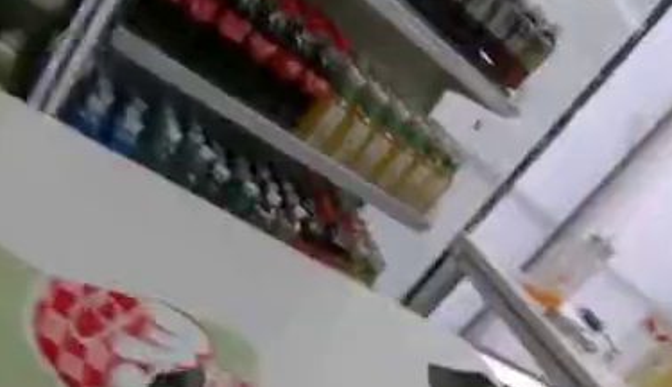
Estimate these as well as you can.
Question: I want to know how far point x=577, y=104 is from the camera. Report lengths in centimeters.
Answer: 142.1 centimeters

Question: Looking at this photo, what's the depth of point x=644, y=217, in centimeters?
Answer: 282.1 centimeters

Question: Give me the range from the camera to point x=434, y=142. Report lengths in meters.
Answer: 1.478 meters

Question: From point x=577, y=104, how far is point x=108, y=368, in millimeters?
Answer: 1359 millimeters

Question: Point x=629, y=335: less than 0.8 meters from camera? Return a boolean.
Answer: false

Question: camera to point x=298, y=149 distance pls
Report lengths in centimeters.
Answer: 133.1 centimeters

